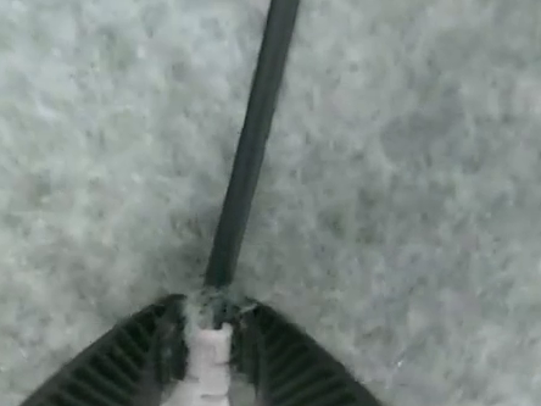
What depth does the camera see the spot at (461, 218) at? Reply in plain English.
The spot at (461, 218) lies at roughly 13.1 cm from the camera.
Estimate how far from the lens the spot at (361, 257) is. Reply in plain English.
The camera depth at the spot at (361, 257) is 12.8 cm.
Is it the spot at (522, 205) or the spot at (179, 177) that's farther from the camera? Reply in plain English.
For the spot at (522, 205) versus the spot at (179, 177), the deeper object is the spot at (522, 205).
In the actual world, the spot at (361, 257) is how far from the spot at (169, 213)? Reply in plain English.
The segment joining the spot at (361, 257) and the spot at (169, 213) has a length of 4.5 cm.
Please give distance of the spot at (441, 228) from the spot at (522, 205). Reply in plain English.
The real-world distance between the spot at (441, 228) and the spot at (522, 205) is approximately 2.0 cm.
I want to know how far the spot at (441, 228) is from the camera. Reply in plain English.
The camera sees the spot at (441, 228) at a depth of 13.1 cm.
What's the camera depth reading for the spot at (405, 204)? Reply in plain English.
The spot at (405, 204) lies at roughly 12.7 cm from the camera.
Based on this photo, what's the distance between the spot at (461, 218) and the spot at (405, 204)? Reply in plain English.
The 3D distance between the spot at (461, 218) and the spot at (405, 204) comes to 1.4 cm.
